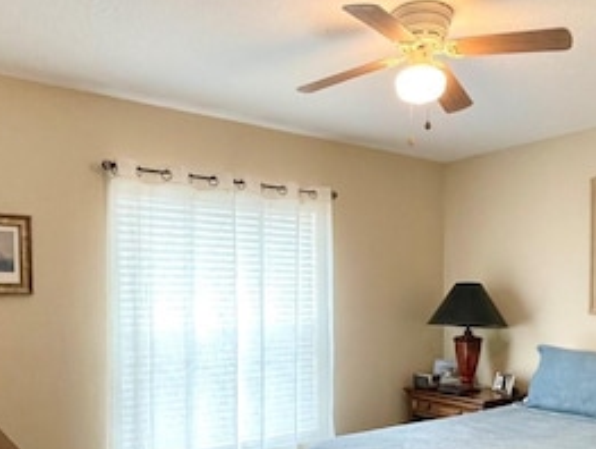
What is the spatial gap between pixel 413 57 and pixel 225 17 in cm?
69

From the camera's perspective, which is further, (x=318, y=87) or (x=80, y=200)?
(x=80, y=200)

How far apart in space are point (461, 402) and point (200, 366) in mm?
1693

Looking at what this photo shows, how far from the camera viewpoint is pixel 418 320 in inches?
170

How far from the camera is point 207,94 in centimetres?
316

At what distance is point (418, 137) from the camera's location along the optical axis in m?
3.92

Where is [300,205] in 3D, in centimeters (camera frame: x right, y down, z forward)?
(2, -9, 370)

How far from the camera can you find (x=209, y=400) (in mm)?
3229

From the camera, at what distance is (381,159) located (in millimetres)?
4234

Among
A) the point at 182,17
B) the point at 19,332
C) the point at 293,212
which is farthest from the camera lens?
the point at 293,212

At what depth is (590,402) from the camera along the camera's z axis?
3.02m

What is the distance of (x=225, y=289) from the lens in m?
3.34

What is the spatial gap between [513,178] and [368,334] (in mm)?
1436

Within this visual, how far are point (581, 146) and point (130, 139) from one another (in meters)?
2.65

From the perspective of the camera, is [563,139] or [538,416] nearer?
[538,416]

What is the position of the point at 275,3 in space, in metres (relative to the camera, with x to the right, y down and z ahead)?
(-0.07, -0.73, 2.20)

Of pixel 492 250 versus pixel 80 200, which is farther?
pixel 492 250

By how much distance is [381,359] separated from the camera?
4.05m

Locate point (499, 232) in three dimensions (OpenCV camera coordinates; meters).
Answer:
(1.40, 0.09, 4.15)

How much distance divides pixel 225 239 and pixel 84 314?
85 cm

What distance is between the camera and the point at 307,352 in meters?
3.64

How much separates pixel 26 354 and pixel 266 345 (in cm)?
129

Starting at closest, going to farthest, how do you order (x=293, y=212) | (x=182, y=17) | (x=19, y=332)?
(x=182, y=17) → (x=19, y=332) → (x=293, y=212)
